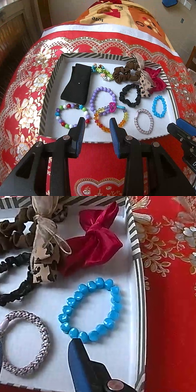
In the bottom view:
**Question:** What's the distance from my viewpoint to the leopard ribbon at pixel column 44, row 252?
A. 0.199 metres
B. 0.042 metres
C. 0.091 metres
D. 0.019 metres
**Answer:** A

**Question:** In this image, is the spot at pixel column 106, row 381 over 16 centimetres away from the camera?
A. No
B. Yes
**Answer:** A

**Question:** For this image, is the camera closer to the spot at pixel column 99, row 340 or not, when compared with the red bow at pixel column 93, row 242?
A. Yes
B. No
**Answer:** A

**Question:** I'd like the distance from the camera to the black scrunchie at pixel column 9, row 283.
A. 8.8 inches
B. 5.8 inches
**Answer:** A

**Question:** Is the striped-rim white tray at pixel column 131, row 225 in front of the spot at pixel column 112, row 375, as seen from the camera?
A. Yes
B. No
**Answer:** B

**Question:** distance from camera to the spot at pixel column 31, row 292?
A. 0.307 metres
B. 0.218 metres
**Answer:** B

